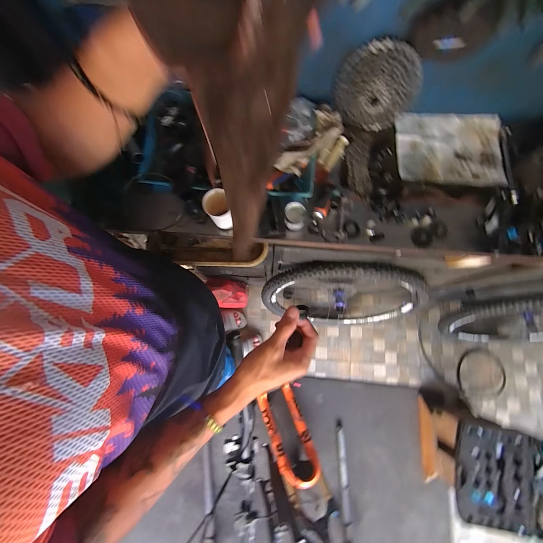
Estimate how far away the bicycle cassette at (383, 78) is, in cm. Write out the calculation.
Edge pixels: (377, 37), (377, 132)
Actual size ≈ 23.9 cm
Size in the image = 132 - 37 = 95 px
Focal length ≈ 240 px
Depth = focal length · actual size / size in the image = 240 · 23.9 / 95 = 60.4 cm
